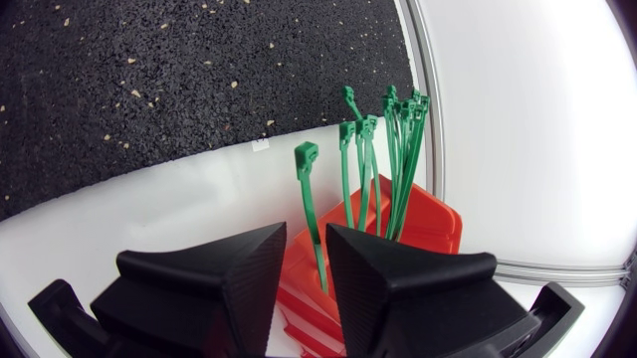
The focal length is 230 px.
Give the depth of the spot at pixel (x=276, y=105) relative to the camera. Use cm.
Roughly 16.0 centimeters.

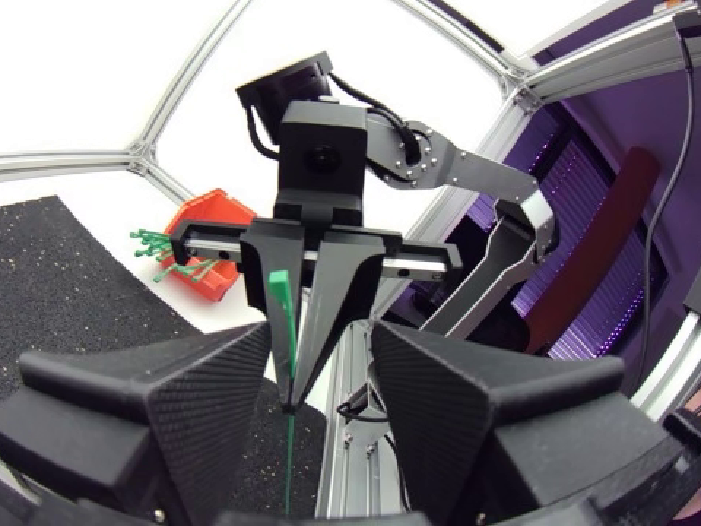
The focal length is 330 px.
Give the depth of the spot at pixel (x=491, y=122) relative to the camera. Use cm.
Roughly 71.0 centimeters.

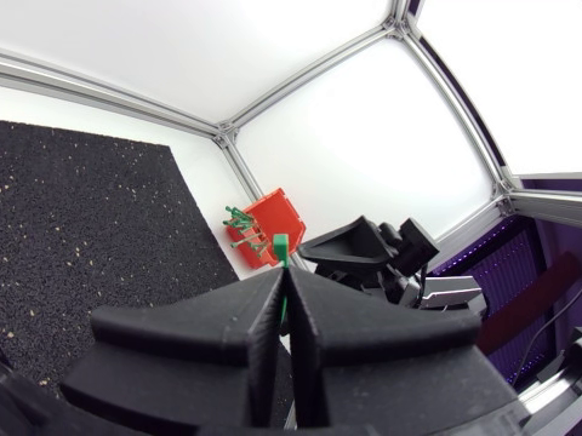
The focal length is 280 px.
Give the depth of the spot at pixel (x=484, y=265) relative to the camera. Use cm.
Roughly 226.3 centimeters.

